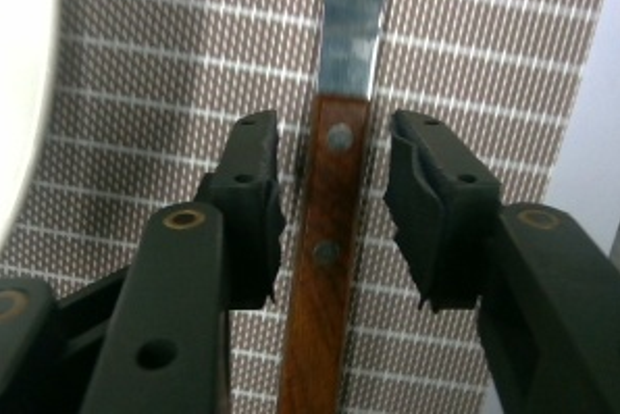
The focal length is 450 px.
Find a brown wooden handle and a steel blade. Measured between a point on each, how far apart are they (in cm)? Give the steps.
Brown wooden handle: pixel (327, 259), depth ≈ 11.8 cm
Steel blade: pixel (356, 9), depth ≈ 10.7 cm
Gap in the image plane ≈ 6.2 cm
Depth gap = 11.8 − 10.7 = 1.1 cm
Straight-line distance = √(gap in the image plane² + depth gap²) = √(6.2² + 1.1²) = 6.3 cm
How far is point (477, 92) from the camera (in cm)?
11.2
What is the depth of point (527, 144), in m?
0.114
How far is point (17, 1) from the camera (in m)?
0.086
